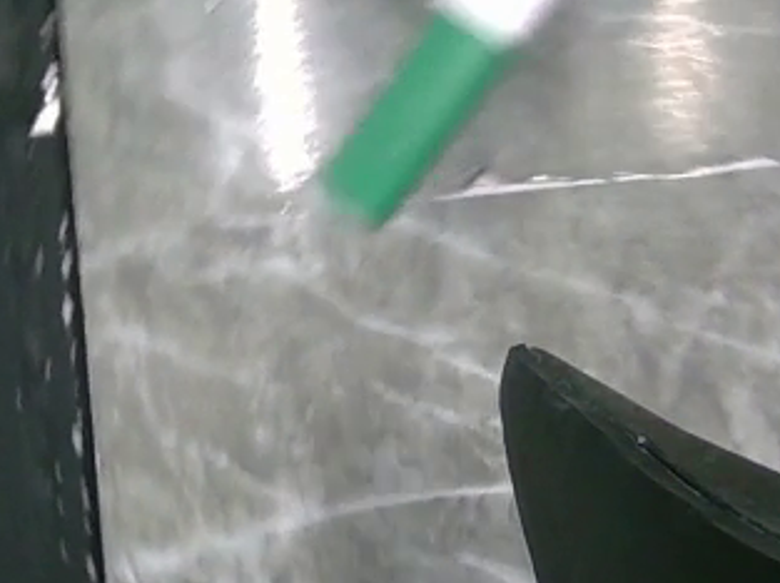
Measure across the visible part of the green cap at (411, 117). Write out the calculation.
Actual span ≈ 1.1 cm
Edges: (380, 94), (446, 143)
Span in the image = √((446 − 380)² + (143 − 94)²) = 82 px
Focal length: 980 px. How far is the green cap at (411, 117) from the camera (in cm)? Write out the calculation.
Depth = focal length × actual span / span in the image = 980 × 1.1 / 82 = 13.1 cm
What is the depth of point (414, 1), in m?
0.266
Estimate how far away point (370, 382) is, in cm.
26.9
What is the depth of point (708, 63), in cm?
24.6
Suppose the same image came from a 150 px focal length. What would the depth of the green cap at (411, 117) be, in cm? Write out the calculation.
Depth = focal length × actual span / span in the image = 150 × 1.1 / 82 = 2.0 cm
